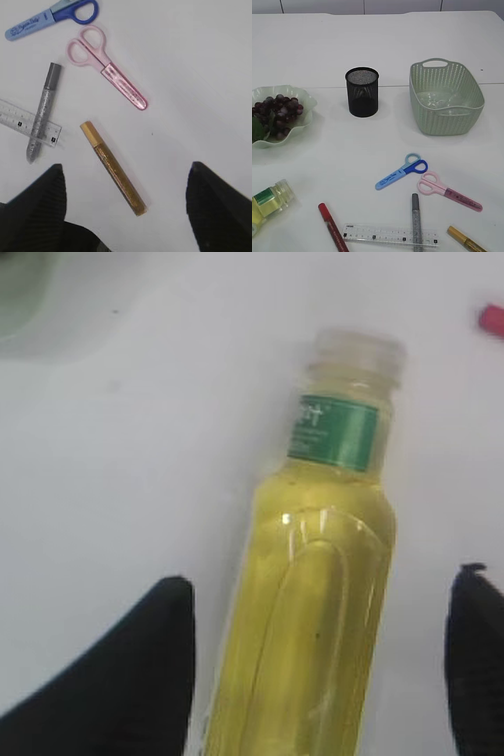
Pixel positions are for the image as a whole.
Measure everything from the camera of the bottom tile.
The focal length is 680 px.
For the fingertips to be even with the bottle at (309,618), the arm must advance 12.4 centimeters.
